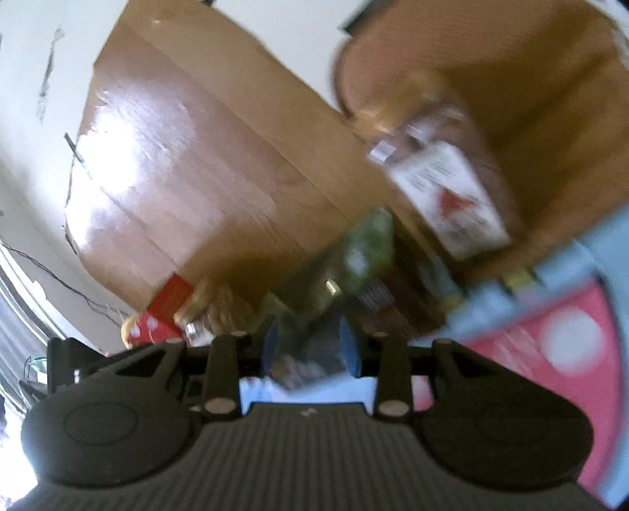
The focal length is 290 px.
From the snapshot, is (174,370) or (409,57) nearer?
(174,370)

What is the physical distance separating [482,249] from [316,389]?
0.214 m

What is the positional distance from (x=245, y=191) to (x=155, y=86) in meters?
0.205

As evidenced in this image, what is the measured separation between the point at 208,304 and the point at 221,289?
37mm

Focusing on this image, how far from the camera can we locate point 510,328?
6.38 inches

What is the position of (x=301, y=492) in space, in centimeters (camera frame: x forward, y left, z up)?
(3.4, 0.1, -3.8)

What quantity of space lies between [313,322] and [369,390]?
0.080 metres

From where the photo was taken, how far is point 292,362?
0.274 meters

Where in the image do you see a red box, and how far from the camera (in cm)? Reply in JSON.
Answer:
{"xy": [167, 311], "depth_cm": 44.0}

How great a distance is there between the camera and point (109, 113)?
358mm

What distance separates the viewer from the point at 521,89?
19.7 cm

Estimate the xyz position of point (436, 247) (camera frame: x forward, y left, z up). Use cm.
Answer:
(24.1, -11.6, 0.3)

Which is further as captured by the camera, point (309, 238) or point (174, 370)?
point (309, 238)

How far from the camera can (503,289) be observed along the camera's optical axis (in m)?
0.190

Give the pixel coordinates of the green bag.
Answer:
(368,248)

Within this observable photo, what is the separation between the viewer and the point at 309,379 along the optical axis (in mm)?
282

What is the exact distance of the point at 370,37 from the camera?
0.735ft

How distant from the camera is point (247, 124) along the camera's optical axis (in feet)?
1.088

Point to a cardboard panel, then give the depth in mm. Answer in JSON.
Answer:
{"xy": [205, 169], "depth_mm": 387}

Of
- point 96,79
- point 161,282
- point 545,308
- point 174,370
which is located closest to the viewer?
point 174,370
